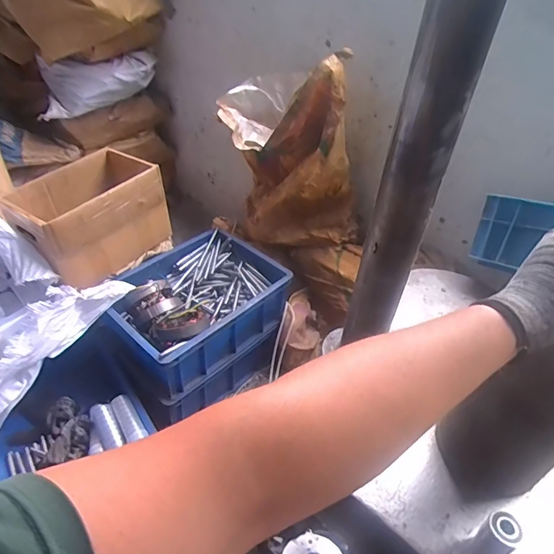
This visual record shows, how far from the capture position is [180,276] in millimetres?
1149

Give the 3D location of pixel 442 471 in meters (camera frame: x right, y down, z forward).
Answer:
(0.211, 0.248, 0.552)

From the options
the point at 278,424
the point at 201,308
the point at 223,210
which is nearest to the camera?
the point at 278,424

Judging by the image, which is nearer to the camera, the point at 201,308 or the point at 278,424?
the point at 278,424

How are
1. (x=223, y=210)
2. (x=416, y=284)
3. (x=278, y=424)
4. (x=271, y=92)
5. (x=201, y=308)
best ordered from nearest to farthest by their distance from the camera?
(x=278, y=424), (x=416, y=284), (x=201, y=308), (x=271, y=92), (x=223, y=210)

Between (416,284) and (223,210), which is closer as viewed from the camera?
(416,284)

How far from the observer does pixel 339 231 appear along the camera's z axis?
122.2 cm

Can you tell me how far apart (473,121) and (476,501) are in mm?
785

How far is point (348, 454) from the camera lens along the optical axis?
263 mm

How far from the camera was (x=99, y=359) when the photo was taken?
1.007 m

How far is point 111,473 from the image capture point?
0.225 metres

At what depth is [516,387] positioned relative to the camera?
44.7 cm

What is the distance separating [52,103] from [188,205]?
597 mm

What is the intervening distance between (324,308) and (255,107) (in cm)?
59.9

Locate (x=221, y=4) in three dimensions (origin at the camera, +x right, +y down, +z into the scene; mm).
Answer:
(-169, -830, 1320)

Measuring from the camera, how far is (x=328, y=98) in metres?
1.043

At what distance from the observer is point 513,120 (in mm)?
931

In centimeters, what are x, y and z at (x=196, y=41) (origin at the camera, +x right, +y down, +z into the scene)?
(-26.9, -78.9, 144.5)

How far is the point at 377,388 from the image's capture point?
0.920 feet

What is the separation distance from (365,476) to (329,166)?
3.043ft

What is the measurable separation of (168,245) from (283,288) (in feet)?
1.116

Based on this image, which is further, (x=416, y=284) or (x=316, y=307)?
(x=316, y=307)

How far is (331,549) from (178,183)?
1.454m
